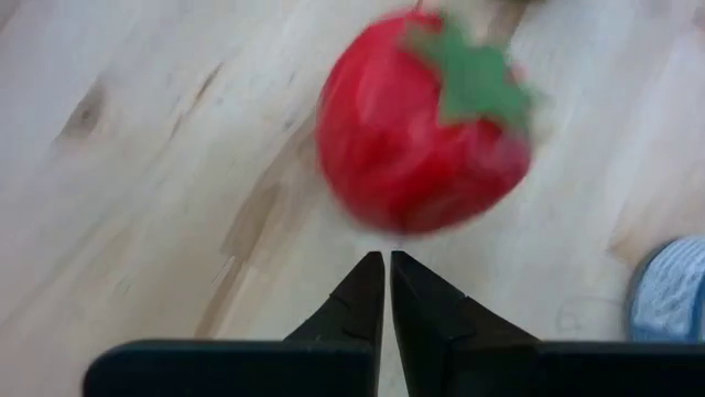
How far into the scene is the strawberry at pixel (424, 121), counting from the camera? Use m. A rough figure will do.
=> 0.08 m
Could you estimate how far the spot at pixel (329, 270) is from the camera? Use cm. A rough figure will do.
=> 14 cm
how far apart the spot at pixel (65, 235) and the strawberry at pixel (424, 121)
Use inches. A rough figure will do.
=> 5 in
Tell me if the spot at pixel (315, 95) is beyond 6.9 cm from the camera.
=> yes
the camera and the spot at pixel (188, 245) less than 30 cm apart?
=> yes
